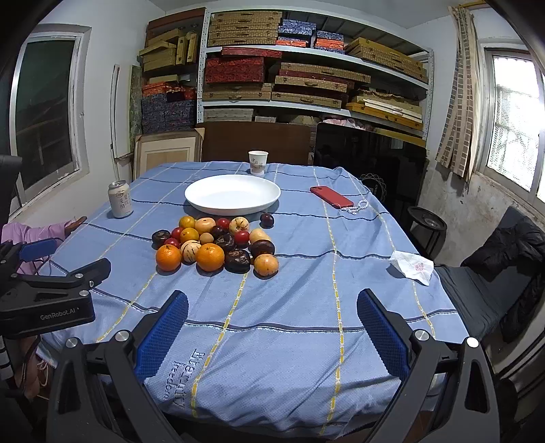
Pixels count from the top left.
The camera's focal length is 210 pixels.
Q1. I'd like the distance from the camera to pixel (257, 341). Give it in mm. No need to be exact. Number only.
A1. 227

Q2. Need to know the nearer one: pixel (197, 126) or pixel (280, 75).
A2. pixel (280, 75)

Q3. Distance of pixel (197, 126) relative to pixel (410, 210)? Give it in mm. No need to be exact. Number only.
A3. 1780

